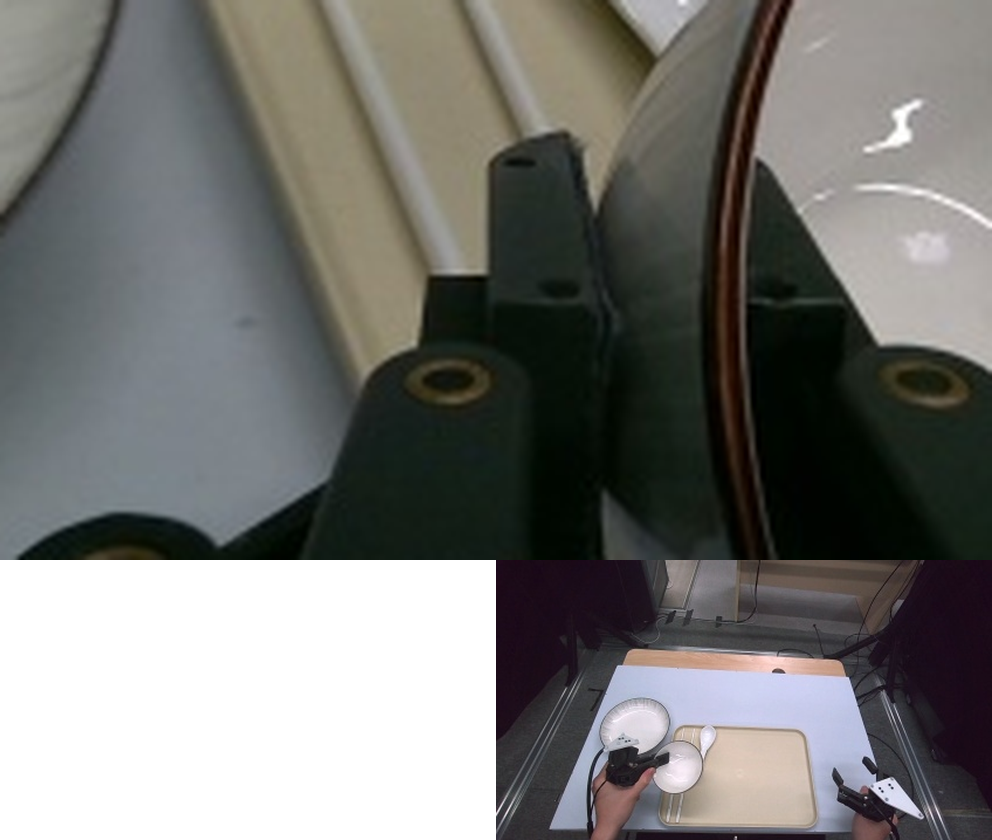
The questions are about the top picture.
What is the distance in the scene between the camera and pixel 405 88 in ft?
0.62

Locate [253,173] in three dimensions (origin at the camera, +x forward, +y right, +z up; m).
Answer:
(0.174, -0.041, 0.018)

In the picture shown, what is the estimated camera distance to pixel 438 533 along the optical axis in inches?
2.38

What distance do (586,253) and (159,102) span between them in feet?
0.36

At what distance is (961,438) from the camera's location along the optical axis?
0.07 meters

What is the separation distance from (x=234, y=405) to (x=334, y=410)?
15 mm

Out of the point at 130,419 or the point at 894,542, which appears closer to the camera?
the point at 894,542

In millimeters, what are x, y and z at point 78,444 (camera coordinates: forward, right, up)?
(147, -58, -23)

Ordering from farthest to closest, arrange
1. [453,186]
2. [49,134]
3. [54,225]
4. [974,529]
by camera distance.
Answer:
[453,186]
[54,225]
[49,134]
[974,529]

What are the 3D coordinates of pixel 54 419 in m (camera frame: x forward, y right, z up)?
(0.148, -0.062, -0.020)

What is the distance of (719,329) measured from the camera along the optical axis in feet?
0.25

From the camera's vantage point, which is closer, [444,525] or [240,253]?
[444,525]

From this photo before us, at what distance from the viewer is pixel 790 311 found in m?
0.08

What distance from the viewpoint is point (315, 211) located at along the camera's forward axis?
17.1 centimetres

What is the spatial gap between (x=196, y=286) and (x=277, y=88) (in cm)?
3.9

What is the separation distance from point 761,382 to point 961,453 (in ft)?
0.06

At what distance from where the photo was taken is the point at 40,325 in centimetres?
15.2

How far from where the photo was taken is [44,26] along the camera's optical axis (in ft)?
0.49

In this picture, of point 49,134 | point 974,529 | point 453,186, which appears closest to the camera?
point 974,529

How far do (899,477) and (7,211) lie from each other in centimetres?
10.5

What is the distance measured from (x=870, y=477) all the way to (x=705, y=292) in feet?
0.06

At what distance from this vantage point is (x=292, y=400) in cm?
16.0

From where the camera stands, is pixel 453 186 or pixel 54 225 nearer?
pixel 54 225
